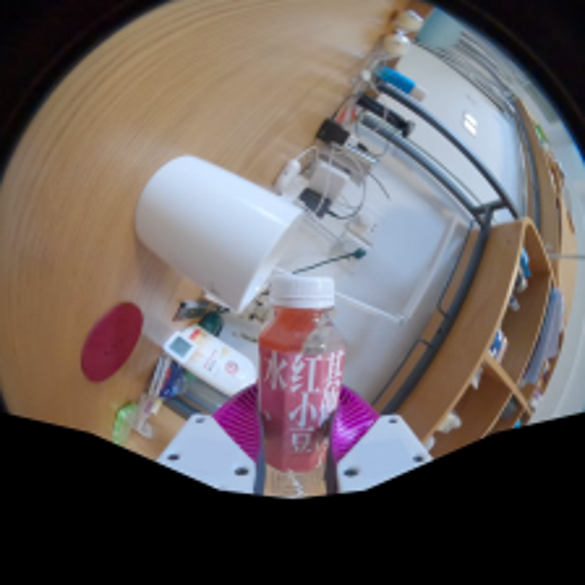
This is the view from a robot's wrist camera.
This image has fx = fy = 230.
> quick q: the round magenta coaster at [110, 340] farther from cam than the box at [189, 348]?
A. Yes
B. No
B
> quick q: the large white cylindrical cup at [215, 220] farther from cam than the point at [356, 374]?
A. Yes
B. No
B
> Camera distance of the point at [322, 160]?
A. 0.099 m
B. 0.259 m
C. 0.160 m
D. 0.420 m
D
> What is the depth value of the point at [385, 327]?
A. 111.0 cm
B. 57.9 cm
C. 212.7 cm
B
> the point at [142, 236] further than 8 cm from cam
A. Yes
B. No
A
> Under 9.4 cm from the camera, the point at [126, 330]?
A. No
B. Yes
A
